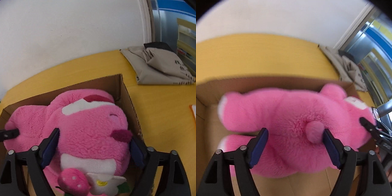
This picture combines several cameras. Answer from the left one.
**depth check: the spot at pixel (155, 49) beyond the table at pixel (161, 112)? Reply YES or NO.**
YES.

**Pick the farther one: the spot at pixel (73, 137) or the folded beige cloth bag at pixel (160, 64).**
In this photo, of the spot at pixel (73, 137) and the folded beige cloth bag at pixel (160, 64), the more distant one is the folded beige cloth bag at pixel (160, 64).

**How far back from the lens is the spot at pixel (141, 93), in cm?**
The camera is separated from the spot at pixel (141, 93) by 25.8 centimeters.

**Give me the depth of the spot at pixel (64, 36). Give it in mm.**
The spot at pixel (64, 36) lies at roughly 450 millimeters from the camera.

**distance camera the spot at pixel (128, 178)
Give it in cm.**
The camera is separated from the spot at pixel (128, 178) by 11.6 centimeters.

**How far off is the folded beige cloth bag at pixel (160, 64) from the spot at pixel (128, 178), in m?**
A string stretched from the spot at pixel (128, 178) to the folded beige cloth bag at pixel (160, 64) would measure 0.351 meters.

